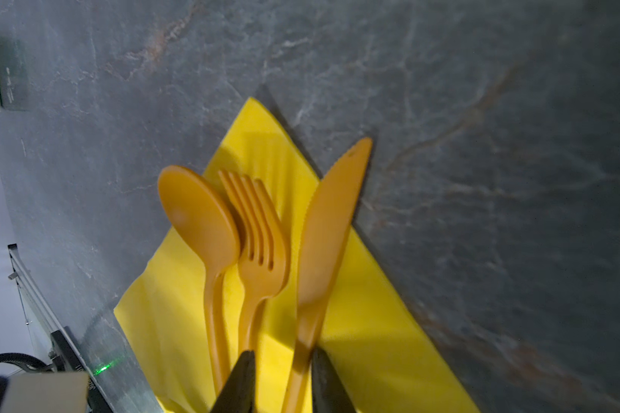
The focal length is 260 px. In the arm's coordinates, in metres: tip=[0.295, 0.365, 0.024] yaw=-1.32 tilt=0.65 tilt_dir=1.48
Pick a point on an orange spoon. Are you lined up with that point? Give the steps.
Orange spoon: at (196, 209)
Spot straight below the gripper: (287, 356)
Error right in the image ≈ -0.038 m
Error up in the image ≈ 0.051 m
Image right, in the arm's axes = (cos(yaw), sin(yaw)) = (cos(-1.32), sin(-1.32)) = (0.248, -0.969)
Image up, in the arm's axes = (-sin(yaw), cos(yaw)) = (0.969, 0.248)
Move = error right × image right + error up × image up = -0.038 × (0.248, -0.969) + 0.051 × (0.969, 0.248) = (0.040, 0.049) m
New position = tip + move = (0.295, 0.365) + (0.040, 0.049) = (0.335, 0.414) m
Distance to move = √(0.040² + 0.049²) = 0.063 m
Lined up (within 0.02 m)? 0.063 ≥ 0.02, so no
